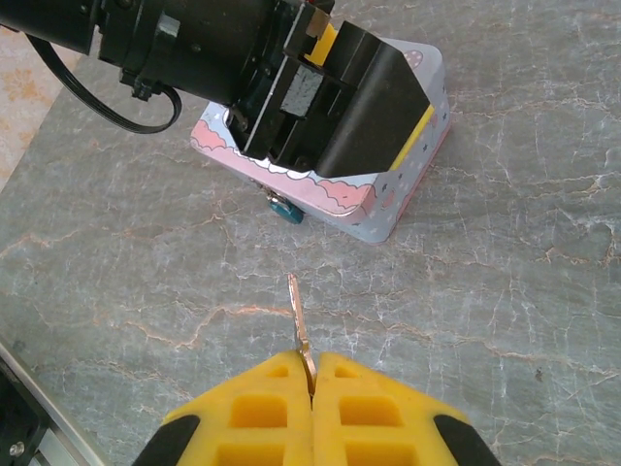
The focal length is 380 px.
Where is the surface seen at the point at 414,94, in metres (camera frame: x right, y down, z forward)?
(0.043, -0.057, 0.160)

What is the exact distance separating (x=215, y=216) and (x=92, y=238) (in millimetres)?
187

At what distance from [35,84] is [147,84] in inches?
25.65

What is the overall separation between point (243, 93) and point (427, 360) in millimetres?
204

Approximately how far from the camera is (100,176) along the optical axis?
491 millimetres

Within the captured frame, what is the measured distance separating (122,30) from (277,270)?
0.744 ft

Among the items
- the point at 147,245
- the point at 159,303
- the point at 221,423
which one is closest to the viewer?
the point at 221,423

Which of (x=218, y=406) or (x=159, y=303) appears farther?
(x=159, y=303)

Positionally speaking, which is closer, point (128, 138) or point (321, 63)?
point (321, 63)

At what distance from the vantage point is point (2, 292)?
50.2 cm

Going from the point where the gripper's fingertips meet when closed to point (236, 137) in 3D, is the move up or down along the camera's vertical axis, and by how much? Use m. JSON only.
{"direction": "up", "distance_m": 0.075}

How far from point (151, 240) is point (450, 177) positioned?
309mm

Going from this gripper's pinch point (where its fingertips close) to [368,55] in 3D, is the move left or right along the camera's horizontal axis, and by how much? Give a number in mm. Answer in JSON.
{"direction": "right", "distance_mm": 20}

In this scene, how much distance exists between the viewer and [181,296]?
1.199 ft

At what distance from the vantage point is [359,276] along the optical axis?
0.295 metres

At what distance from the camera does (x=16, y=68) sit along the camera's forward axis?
0.606m

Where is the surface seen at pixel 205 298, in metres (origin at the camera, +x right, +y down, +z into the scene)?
(-0.102, 0.064, 0.353)

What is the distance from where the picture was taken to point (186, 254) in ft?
1.246

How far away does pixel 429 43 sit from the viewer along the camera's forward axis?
0.337 m

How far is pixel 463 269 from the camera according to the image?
0.264 meters

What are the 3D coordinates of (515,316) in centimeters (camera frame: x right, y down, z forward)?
(12.9, 5.6, 24.1)

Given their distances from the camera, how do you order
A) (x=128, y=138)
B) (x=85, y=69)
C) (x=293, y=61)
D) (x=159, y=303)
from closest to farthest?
(x=293, y=61) < (x=159, y=303) < (x=128, y=138) < (x=85, y=69)

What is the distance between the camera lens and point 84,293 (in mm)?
429

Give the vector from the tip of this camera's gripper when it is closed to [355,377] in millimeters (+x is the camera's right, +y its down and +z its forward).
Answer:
(8, -5, -15)

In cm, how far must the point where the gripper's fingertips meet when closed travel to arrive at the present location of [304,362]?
1.1

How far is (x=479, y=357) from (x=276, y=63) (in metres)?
0.213

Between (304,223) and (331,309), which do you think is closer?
(331,309)
